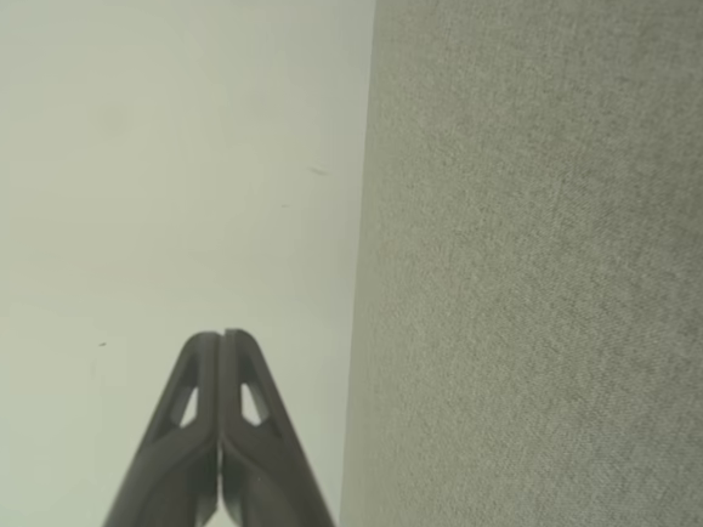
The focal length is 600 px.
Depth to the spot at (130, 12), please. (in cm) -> 51.5 cm
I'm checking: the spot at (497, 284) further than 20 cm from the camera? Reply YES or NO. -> YES
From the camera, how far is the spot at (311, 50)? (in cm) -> 56.9 cm
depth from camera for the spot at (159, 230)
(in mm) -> 573 mm
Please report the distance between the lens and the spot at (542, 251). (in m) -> 0.225 m
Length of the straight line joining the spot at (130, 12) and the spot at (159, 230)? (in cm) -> 19.1 cm
